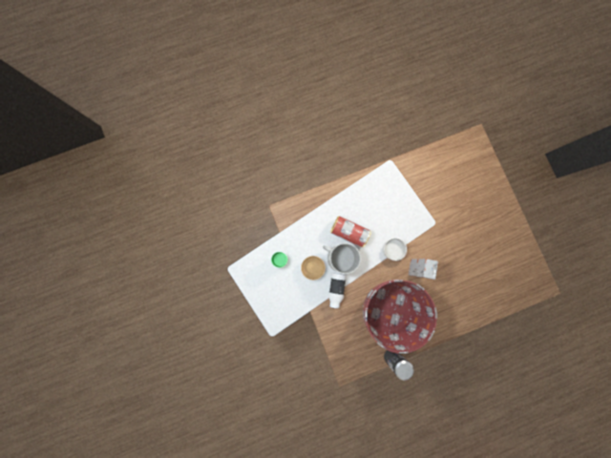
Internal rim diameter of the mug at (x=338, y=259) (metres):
0.090
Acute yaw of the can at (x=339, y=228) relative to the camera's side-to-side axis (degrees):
25
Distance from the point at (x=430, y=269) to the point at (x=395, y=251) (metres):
0.151
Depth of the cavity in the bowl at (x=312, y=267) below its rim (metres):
0.027
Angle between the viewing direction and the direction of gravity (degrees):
6
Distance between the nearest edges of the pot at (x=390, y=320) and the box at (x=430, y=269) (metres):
0.031
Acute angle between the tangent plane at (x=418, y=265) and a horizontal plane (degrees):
90
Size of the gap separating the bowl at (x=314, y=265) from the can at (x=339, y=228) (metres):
0.088
